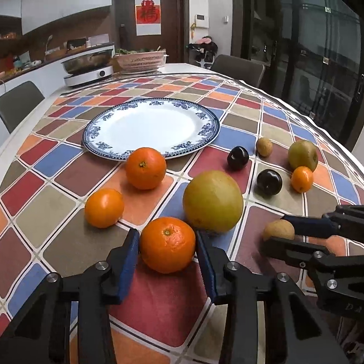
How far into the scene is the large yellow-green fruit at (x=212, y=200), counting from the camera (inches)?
5
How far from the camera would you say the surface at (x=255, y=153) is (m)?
0.23
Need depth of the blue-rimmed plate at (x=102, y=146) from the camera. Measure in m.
0.21
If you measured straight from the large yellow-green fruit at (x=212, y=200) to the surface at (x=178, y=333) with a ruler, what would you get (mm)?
97
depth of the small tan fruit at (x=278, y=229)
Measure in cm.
12
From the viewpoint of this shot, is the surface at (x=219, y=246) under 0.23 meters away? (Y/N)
Y
